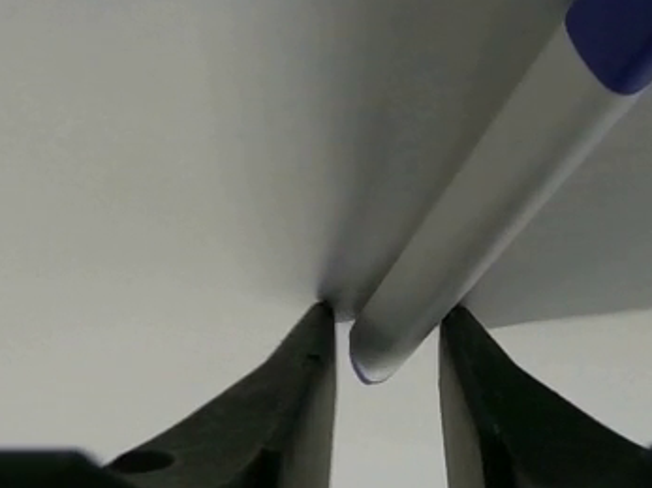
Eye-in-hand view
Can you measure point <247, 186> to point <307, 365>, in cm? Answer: 3.1
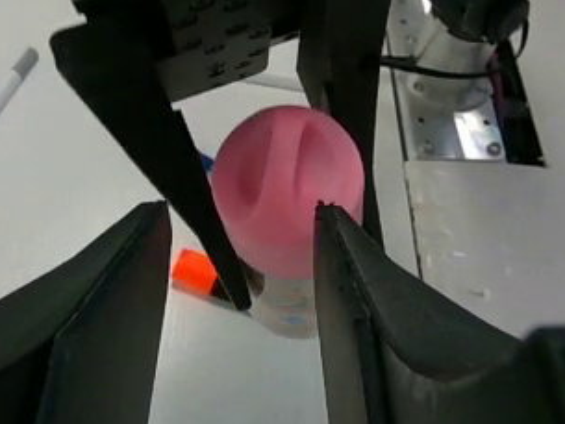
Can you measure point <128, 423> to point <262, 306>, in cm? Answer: 13.3
